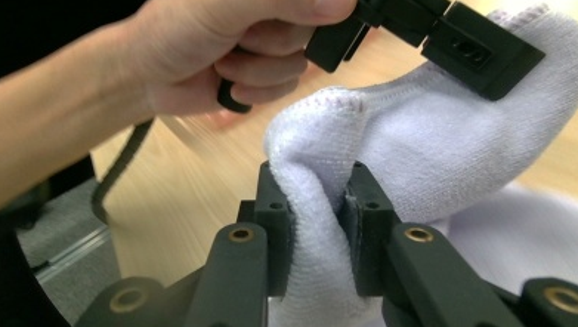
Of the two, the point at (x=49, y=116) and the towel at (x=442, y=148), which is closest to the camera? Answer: the towel at (x=442, y=148)
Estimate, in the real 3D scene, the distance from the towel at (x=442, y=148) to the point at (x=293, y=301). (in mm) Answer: 74 millimetres
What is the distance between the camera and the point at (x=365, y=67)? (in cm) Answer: 39.2 centimetres
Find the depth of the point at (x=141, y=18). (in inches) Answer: 5.9 inches
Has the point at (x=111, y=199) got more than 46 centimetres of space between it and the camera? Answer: no
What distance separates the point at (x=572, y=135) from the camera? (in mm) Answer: 242 millimetres
